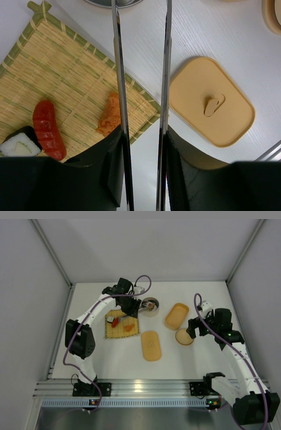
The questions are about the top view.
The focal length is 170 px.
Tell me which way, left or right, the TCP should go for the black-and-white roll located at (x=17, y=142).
left

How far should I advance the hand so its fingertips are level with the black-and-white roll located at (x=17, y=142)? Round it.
3 cm

